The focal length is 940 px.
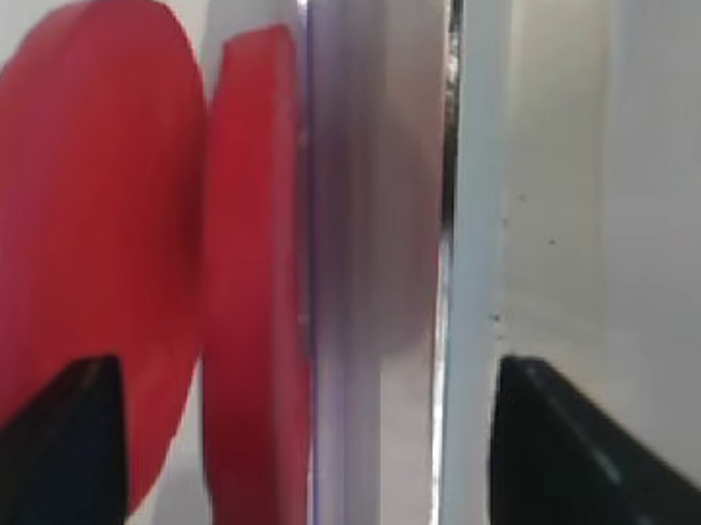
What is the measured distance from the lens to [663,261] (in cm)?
18.3

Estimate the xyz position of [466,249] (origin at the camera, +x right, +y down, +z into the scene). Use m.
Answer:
(0.023, -0.003, 0.188)

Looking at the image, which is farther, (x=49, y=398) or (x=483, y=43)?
(x=483, y=43)

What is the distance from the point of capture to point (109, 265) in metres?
0.126

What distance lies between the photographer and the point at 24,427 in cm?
9.6

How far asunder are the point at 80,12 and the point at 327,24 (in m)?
0.064

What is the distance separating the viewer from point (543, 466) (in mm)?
101

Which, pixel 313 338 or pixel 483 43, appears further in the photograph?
pixel 313 338

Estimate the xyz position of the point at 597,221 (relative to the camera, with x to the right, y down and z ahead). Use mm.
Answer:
(47, -8, 183)

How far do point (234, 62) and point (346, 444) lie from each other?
4.18 inches

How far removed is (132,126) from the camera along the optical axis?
0.435 feet

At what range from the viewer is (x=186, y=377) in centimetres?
15.6

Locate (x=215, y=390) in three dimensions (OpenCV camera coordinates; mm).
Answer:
(-16, 15, 111)

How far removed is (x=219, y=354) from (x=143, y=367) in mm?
32

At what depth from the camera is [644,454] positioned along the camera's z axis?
0.096 m

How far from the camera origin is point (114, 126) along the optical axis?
12.7cm

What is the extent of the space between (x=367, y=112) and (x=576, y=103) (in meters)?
0.039

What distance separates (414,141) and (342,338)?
0.045 m

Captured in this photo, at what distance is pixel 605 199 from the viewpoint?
0.594 feet

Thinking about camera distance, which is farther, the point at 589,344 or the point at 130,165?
the point at 589,344

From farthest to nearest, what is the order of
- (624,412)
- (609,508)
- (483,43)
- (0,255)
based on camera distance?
(624,412), (483,43), (0,255), (609,508)

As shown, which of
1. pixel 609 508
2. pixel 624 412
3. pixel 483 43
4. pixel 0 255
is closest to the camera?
pixel 609 508

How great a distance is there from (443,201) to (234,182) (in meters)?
0.079
